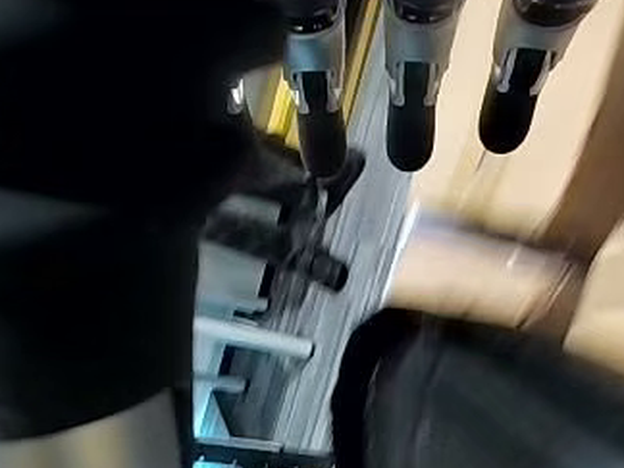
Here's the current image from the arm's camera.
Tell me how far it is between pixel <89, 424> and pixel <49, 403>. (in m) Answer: It comes to 0.006 m.
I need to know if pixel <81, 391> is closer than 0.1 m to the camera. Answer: yes
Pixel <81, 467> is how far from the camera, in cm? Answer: Depth: 8.2 cm.
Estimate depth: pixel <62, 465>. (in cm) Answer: I'd estimate 8.1 cm.
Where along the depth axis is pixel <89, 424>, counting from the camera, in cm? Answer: Approximately 7.8 cm.
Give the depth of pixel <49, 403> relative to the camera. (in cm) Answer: Pixel <49, 403> sits about 7.6 cm away.
